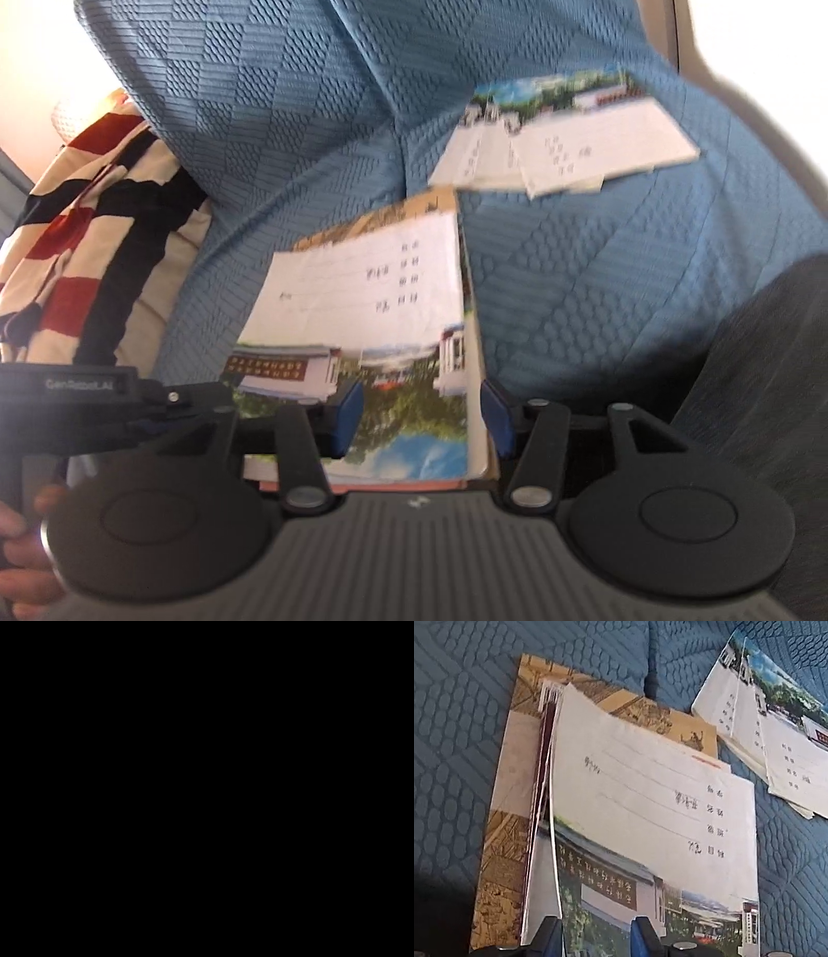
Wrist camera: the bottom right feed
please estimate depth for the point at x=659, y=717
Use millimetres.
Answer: 369 millimetres.
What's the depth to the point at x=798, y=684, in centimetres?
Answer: 54.4 centimetres.
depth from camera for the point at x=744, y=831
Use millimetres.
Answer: 312 millimetres.
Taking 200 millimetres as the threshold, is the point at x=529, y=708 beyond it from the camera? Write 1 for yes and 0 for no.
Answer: 1
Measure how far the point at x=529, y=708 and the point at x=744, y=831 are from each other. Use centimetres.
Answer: 18.0 centimetres.
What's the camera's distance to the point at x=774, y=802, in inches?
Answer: 16.1 inches.
